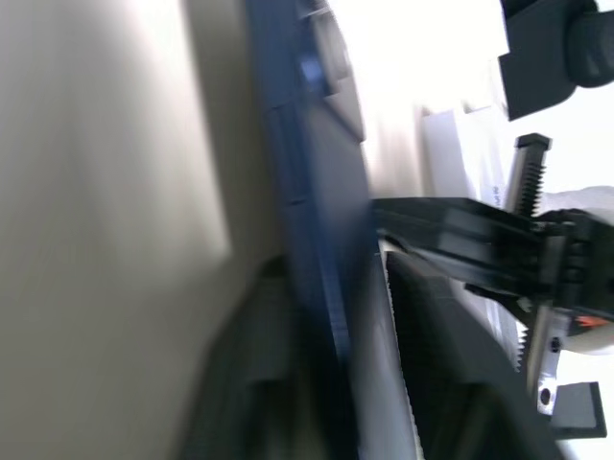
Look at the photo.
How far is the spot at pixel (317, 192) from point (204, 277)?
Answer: 3.0 cm
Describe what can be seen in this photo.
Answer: A long dark blue object runs down the middle, in front of a plain greyish-beige surface on the left. Blurry dark gripper fingers are at the bottom, and on the right there is black mechanical equipment with threaded parts against a bright white background. The nearest things are out of focus.
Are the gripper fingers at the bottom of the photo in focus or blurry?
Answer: Blurry
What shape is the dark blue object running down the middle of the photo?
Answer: It is long, narrow and straight-edged, like a thin strip or bar.
